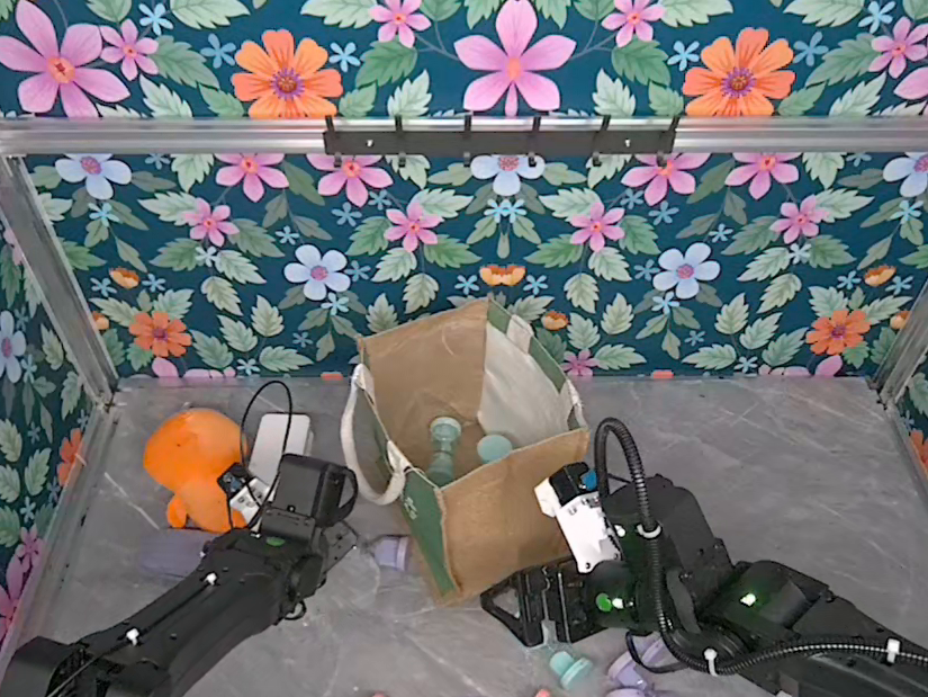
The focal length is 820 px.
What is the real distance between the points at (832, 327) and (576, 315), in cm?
37.7
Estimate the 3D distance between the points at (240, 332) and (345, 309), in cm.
16.4
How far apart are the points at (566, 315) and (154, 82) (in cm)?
59.8
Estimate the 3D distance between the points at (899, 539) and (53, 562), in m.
1.102
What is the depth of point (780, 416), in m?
1.195
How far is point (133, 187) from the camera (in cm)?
101.5
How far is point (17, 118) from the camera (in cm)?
94.7
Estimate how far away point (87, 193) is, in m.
1.022
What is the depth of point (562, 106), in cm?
94.1
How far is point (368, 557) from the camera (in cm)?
102.8
